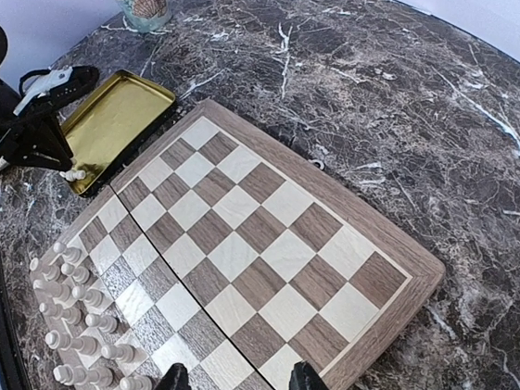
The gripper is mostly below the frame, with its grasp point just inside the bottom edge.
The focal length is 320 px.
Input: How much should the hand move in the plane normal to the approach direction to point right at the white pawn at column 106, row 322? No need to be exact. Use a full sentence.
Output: The sideways and vertical offset from the gripper's axis to the white pawn at column 106, row 322 is 4 in to the left and 4 in down.
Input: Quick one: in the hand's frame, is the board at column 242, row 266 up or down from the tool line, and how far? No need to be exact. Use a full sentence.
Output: The gripper's vertical error to the board at column 242, row 266, expressed in its own frame, is 2 in down.
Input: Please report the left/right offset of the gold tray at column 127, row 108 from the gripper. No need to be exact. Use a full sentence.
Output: With respect to the gripper tips, the lateral displacement of the gold tray at column 127, row 108 is 6 in to the left.
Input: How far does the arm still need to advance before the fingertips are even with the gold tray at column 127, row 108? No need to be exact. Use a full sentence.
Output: Only counting the approach direction, the gold tray at column 127, row 108 is forward of the fingertip plane by 15 in.
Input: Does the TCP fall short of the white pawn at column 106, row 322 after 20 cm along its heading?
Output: no
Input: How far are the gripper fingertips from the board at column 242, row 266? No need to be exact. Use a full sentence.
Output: Right now, the board at column 242, row 266 is 6 in from the gripper tips.
